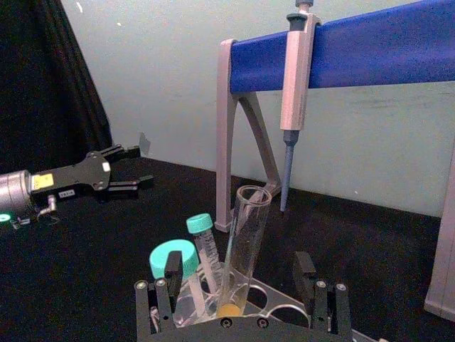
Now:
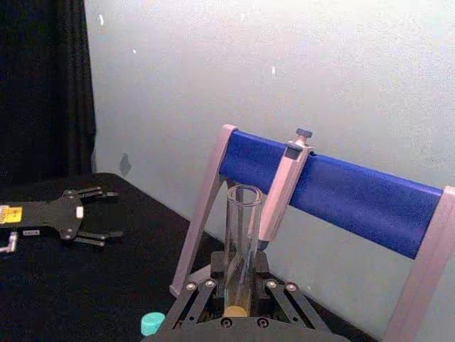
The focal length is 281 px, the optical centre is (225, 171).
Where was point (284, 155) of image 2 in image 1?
[289, 31]
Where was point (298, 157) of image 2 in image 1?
[304, 28]
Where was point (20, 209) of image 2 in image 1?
[50, 175]
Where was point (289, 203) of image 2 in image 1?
[309, 86]
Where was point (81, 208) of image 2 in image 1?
[106, 163]
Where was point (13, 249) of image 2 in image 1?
[53, 209]
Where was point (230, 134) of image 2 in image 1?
[230, 47]
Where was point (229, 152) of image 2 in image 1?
[235, 67]
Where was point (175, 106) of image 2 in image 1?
[172, 61]
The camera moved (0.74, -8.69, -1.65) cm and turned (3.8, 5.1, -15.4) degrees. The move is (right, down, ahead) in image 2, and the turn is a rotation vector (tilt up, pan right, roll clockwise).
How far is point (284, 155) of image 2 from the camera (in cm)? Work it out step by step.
Same point in image 1: (289, 31)
Lens distortion: small
Without the rotation = (289, 31) rotated by (-3.8, -5.1, 15.4) degrees = (293, 73)
Shift in y = 73 - 155 = -82 px
Pixels from centre = 73 - 171 = -98 px
Depth = (focal length * move down - pixels from centre * move ahead) / shift = (281 * (-8.69) - (-98) * (-1.65)) / (-82) = (-2441.89 - 161.7) / (-82) = -2603.59 / (-82) = 31.8 cm
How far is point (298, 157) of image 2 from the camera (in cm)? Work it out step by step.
Same point in image 1: (304, 28)
Lens distortion: small
Without the rotation = (304, 28) rotated by (-3.8, -5.1, 15.4) degrees = (307, 75)
Shift in y = 75 - 157 = -82 px
Pixels from centre = 75 - 171 = -96 px
Depth = (focal length * move down - pixels from centre * move ahead) / shift = (281 * (-8.69) - (-96) * (-1.65)) / (-82) = (-2441.89 - 158.4) / (-82) = -2600.29 / (-82) = 31.7 cm
